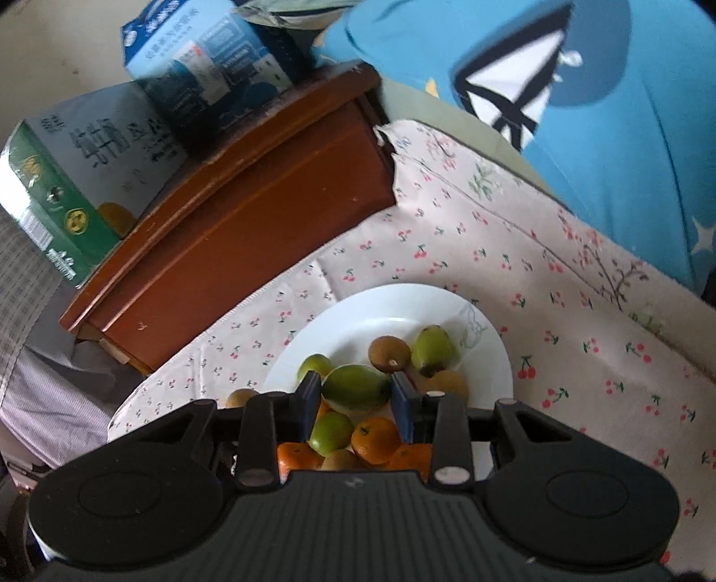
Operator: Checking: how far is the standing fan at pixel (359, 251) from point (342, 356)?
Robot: Not in the image.
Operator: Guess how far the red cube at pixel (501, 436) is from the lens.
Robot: Not in this picture.
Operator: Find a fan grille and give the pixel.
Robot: Fan grille not visible.
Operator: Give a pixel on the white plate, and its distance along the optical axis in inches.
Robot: (402, 300), 10.6 in
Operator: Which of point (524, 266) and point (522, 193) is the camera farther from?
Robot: Point (524, 266).
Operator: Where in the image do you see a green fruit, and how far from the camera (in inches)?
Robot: (353, 388), 5.4 in
